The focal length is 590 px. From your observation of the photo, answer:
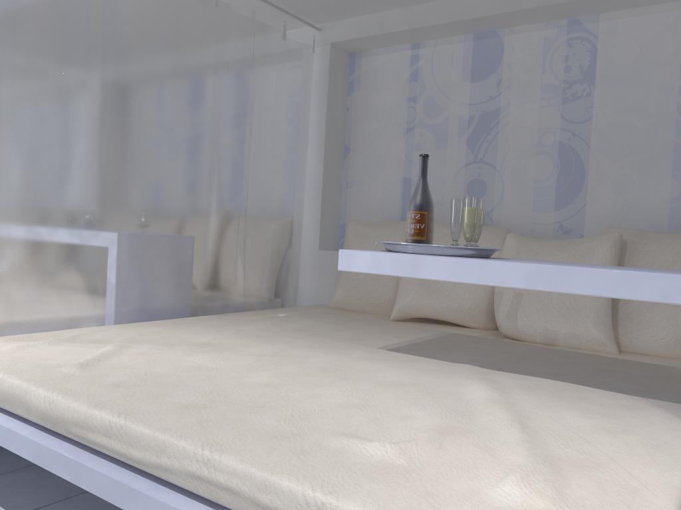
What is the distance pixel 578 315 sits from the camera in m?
2.33

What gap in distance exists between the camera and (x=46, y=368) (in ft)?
5.07

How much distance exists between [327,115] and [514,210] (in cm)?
119

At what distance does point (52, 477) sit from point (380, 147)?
233 cm

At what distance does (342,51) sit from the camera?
3.45 metres

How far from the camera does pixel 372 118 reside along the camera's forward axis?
3.42 metres

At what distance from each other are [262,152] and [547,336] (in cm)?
166

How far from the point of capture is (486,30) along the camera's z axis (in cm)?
302

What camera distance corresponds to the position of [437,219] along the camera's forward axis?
3.18 metres

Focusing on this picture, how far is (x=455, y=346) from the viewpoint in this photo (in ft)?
7.30

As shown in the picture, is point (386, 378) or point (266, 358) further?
point (266, 358)

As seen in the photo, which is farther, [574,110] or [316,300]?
[316,300]

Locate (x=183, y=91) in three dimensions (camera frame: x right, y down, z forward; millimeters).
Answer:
(-700, -730, 2637)

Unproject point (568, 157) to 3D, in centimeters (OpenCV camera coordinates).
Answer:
(108, -46, 279)

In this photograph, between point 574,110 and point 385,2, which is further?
point 385,2

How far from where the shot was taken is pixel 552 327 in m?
2.36

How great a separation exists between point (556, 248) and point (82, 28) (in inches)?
82.5

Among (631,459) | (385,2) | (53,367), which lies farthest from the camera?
(385,2)

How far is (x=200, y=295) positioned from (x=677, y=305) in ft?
6.71

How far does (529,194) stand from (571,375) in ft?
4.26

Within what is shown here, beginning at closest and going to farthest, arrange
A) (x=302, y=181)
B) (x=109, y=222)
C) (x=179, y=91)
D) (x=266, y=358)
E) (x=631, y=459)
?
(x=631, y=459), (x=266, y=358), (x=109, y=222), (x=179, y=91), (x=302, y=181)

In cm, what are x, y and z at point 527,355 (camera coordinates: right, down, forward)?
(67, 36, 212)

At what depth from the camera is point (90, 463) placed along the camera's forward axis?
3.93ft
